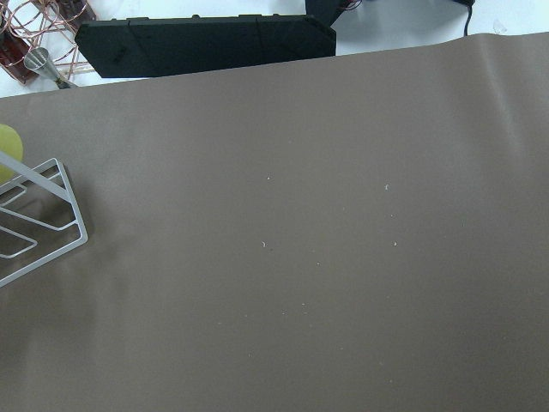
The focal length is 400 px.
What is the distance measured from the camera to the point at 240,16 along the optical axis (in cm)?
54.3

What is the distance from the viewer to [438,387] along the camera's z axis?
1.354 ft

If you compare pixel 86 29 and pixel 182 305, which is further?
pixel 86 29

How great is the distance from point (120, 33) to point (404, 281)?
0.52m

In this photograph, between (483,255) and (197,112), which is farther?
(197,112)

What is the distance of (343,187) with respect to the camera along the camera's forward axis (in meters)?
0.50

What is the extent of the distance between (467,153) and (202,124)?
346 mm

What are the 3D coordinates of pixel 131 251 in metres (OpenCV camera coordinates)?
(-0.181, 0.054, 0.503)

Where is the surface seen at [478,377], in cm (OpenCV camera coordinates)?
(21.0, 17.5, 41.1)

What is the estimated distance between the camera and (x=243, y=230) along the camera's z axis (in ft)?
1.62

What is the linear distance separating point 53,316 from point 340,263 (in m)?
0.35

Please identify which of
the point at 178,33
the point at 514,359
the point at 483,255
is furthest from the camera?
the point at 178,33

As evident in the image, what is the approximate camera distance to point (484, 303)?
43.3cm

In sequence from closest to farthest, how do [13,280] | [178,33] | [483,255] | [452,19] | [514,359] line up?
[514,359] → [483,255] → [13,280] → [178,33] → [452,19]

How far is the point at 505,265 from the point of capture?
1.453ft

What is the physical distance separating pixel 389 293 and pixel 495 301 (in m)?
0.11

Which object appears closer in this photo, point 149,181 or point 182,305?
point 182,305

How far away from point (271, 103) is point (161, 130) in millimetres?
157

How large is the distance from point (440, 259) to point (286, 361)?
8.16 inches

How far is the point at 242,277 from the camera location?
475 millimetres

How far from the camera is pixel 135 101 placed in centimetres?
57.5

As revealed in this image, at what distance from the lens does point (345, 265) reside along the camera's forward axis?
465 millimetres

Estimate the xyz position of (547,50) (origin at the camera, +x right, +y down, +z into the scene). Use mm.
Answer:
(360, -209, 522)
